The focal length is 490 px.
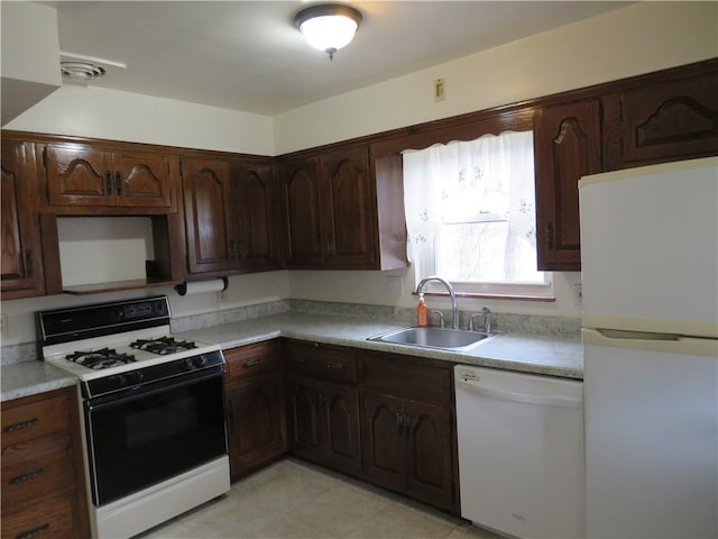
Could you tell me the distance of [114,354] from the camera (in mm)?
2707

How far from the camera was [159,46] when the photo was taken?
228 cm

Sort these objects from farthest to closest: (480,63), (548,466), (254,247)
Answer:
(254,247) > (480,63) > (548,466)

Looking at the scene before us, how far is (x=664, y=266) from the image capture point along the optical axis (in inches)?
62.6

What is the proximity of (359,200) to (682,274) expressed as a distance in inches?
74.8

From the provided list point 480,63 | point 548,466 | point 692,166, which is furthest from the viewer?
point 480,63

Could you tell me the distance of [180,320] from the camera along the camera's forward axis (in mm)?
3299

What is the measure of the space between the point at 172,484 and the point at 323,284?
5.56ft

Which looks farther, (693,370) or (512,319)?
(512,319)

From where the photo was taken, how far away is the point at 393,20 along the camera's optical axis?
2.13m

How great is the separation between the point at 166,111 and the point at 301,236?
117 cm

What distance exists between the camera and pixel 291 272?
13.1 feet

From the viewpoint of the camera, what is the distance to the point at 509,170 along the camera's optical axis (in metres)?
2.64

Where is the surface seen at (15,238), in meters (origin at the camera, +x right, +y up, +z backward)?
(-1.69, 0.15, -2.42)

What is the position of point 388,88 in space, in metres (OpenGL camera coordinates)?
(0.18, 1.11, -3.02)

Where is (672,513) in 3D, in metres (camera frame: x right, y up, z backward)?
(1.05, -0.82, -1.66)

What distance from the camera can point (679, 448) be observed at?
161cm

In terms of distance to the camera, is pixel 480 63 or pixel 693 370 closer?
pixel 693 370

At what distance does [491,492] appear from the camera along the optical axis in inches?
90.4

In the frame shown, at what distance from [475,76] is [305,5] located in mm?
1090

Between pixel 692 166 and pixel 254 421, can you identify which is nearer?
pixel 692 166

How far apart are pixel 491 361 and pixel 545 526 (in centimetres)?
74

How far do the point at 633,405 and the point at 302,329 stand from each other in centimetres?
195
